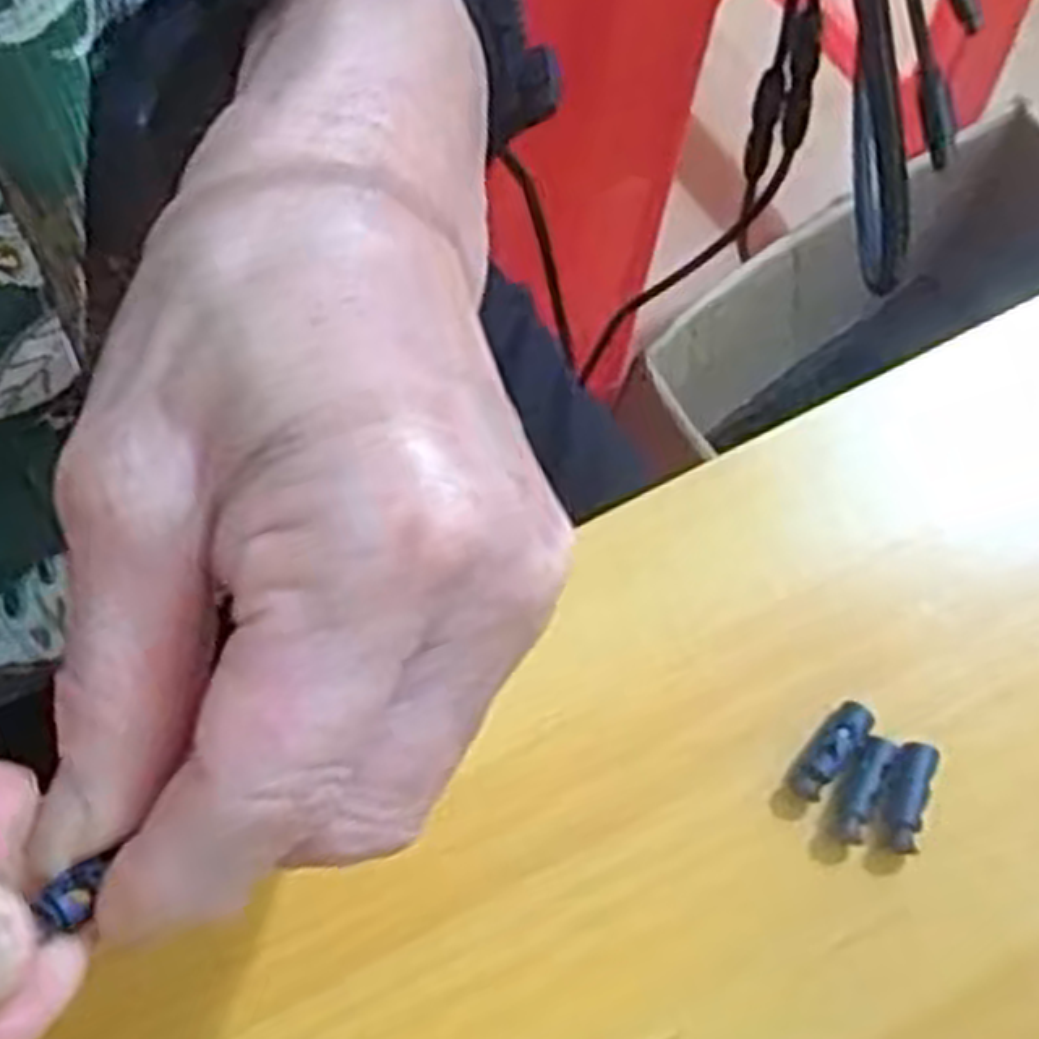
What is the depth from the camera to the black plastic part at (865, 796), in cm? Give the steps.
Edges: (881, 737), (841, 840)
True size across the view ~ 2.4 cm
Size in the image = sqrt((881 - 841)**2 + (840 - 737)**2) = 110 px
Focal length ~ 1280 px
Distance from the camera = focal length * true size / size in the image = 1280 * 2.4 / 110 = 27.9 cm
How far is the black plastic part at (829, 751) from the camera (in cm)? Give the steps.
Edges: (866, 706), (793, 796)
True size across the view ~ 2.5 cm
Size in the image = sqrt((866 - 793)**2 + (796 - 706)**2) = 116 px
Distance from the camera = focal length * true size / size in the image = 1280 * 2.5 / 116 = 27.6 cm
